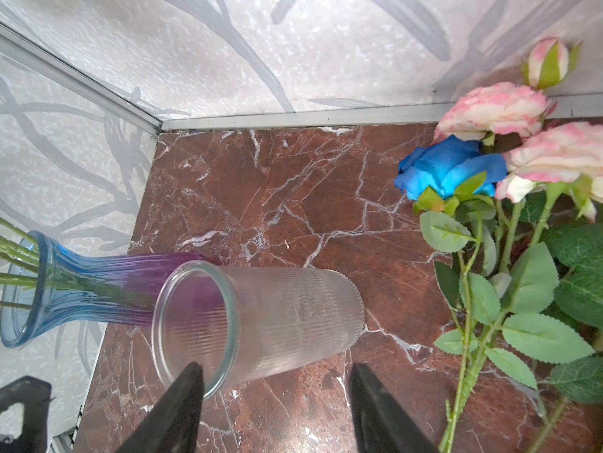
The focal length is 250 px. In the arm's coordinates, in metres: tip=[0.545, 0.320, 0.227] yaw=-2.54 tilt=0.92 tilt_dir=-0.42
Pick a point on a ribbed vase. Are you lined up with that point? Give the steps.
Ribbed vase: pixel (293, 310)
Going straight down, the gripper lands at: (385, 329)
Gap right in the image ≈ -0.027 m
Gap up in the image ≈ 0.020 m
Image right, in the arm's axes = (cos(yaw), sin(yaw)) = (cos(-2.54), sin(-2.54)) = (-0.824, -0.566)
Image up, in the arm's axes = (-sin(yaw), cos(yaw)) = (0.566, -0.824)
Move = gap right · image right + gap up · image up = -0.027 · (-0.824, -0.566) + 0.020 · (0.566, -0.824) = (0.034, -0.001) m
Target = tip + move = (0.545, 0.320) + (0.034, -0.001) = (0.579, 0.319) m
Length of the move = √(0.034² + (-0.001)²) = 0.034 m
Lined up (within 0.02 m)? 0.034 ≥ 0.02, so no
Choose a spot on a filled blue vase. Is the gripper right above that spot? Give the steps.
Filled blue vase: pixel (37, 290)
Going straight down, the gripper lands at: (385, 329)
Gap right in the image ≈ -0.225 m
Gap up in the image ≈ 0.036 m
Image right, in the arm's axes = (cos(yaw), sin(yaw)) = (cos(-2.54), sin(-2.54)) = (-0.824, -0.566)
Image up, in the arm's axes = (-sin(yaw), cos(yaw)) = (0.566, -0.824)
Move = gap right · image right + gap up · image up = -0.225 · (-0.824, -0.566) + 0.036 · (0.566, -0.824) = (0.206, 0.098) m
Target = tip + move = (0.545, 0.320) + (0.206, 0.098) = (0.751, 0.418) m
Length of the move = √(0.206² + 0.098²) = 0.228 m
Lined up (within 0.02 m)? 0.228 ≥ 0.02, so no
